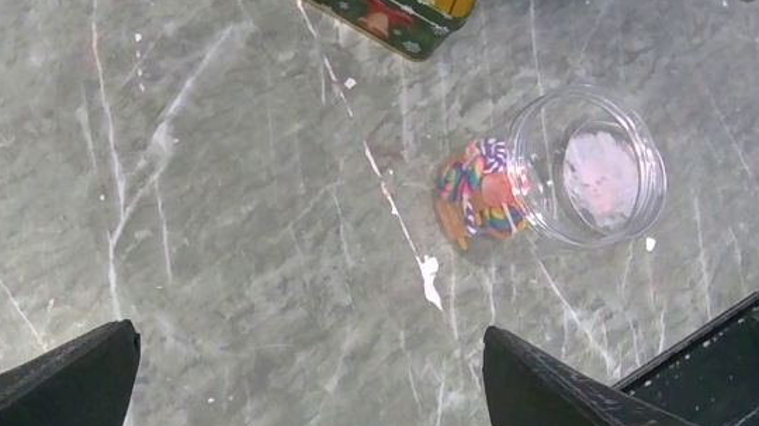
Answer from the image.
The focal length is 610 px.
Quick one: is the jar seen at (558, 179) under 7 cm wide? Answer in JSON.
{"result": false}

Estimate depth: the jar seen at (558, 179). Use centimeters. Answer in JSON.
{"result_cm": 41.4}

